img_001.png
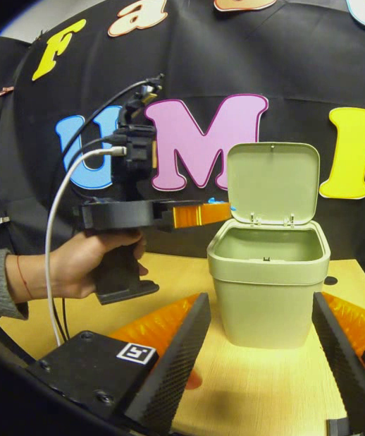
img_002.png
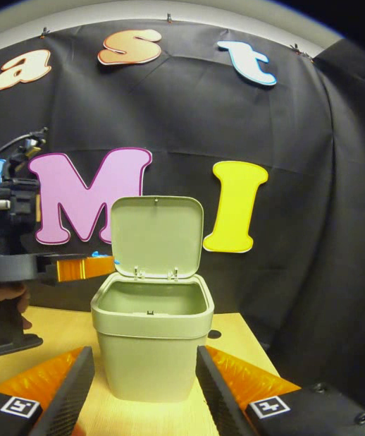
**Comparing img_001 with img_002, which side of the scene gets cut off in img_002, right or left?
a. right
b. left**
b.

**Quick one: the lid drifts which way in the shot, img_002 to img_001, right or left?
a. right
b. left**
a.

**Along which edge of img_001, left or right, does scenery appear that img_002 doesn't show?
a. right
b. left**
b.

